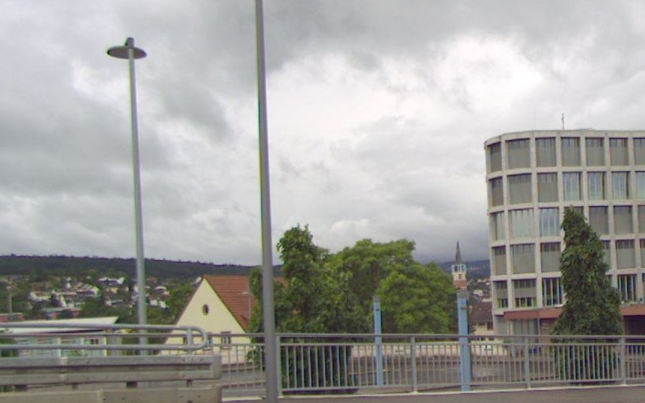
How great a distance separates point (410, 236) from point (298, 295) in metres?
47.0

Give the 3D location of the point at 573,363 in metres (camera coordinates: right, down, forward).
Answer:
(5.42, 3.36, 16.53)

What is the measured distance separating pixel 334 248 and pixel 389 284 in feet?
19.0

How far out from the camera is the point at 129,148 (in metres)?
14.3

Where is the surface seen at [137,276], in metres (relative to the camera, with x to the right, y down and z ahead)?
(-3.04, 1.25, 14.15)

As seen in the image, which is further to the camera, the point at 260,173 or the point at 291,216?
the point at 291,216

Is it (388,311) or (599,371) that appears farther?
(388,311)

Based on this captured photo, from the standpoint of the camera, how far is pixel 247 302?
1466 cm

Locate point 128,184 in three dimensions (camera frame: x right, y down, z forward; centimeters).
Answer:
(-315, -23, 1419)

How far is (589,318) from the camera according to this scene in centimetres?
1639

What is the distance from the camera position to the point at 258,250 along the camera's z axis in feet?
37.5

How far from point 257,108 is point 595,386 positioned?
312 inches

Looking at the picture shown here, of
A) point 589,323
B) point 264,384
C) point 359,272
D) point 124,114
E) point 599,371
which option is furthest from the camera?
point 359,272

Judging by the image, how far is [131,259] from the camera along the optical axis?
1404cm

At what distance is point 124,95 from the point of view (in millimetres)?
14412

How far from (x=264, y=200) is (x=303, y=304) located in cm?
434

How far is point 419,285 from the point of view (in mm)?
57261

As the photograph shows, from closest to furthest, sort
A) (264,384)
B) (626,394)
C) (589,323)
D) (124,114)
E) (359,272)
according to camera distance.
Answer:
(264,384), (626,394), (124,114), (589,323), (359,272)

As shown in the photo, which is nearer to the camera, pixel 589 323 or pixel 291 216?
pixel 291 216

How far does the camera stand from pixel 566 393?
13.1 metres

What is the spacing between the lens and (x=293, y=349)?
1387 cm

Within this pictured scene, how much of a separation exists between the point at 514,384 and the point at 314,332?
3.87 m

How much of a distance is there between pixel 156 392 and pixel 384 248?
50006 mm
